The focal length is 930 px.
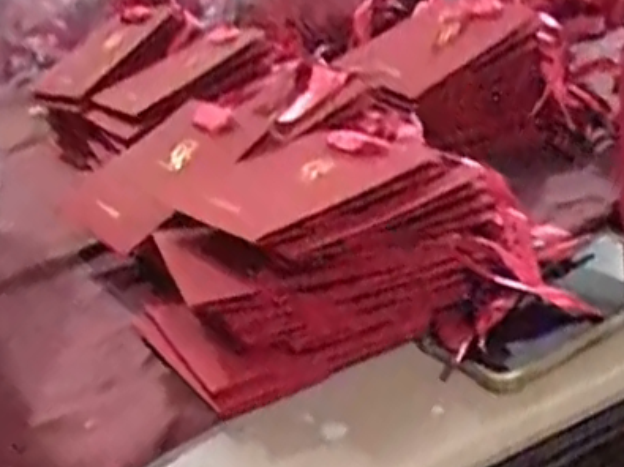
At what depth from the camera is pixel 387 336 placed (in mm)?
550

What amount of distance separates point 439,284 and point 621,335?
0.110 m

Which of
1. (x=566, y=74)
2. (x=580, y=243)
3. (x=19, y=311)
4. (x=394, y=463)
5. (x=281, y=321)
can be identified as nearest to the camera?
(x=394, y=463)

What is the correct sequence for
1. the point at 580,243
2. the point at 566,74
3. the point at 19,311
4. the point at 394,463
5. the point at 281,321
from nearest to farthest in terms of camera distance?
the point at 394,463, the point at 281,321, the point at 580,243, the point at 19,311, the point at 566,74

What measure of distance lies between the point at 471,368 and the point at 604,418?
0.077m

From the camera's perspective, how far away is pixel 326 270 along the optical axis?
0.529 m

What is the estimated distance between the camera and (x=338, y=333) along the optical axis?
1.756ft

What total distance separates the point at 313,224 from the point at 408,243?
62mm

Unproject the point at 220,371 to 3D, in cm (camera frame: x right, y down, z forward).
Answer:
(-5.0, 7.6, 51.0)

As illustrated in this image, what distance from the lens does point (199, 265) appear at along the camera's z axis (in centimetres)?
62.7

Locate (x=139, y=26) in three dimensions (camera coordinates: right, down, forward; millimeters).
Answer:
(-167, -202, 942)

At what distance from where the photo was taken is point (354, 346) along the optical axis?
1.770 ft

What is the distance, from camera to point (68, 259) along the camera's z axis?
704mm

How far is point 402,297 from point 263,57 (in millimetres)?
322

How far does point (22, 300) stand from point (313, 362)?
0.254 m

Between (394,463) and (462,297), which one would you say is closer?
(394,463)

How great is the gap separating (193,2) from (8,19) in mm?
255

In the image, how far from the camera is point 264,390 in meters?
0.518

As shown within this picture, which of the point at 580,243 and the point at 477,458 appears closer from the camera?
the point at 477,458

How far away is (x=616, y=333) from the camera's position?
513mm

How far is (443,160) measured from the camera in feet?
1.865

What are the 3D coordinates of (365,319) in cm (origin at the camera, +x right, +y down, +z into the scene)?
(3.2, 5.1, 54.3)

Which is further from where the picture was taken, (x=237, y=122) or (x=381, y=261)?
(x=237, y=122)
